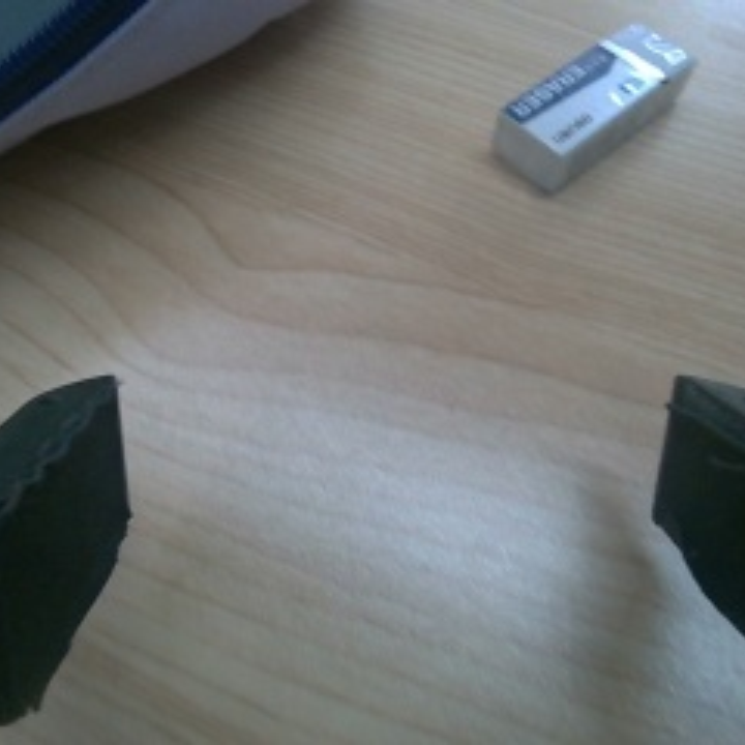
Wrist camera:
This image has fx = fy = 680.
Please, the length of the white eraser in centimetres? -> Around 4.5cm
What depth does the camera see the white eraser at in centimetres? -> Around 13.5cm
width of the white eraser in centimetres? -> Around 1.9cm
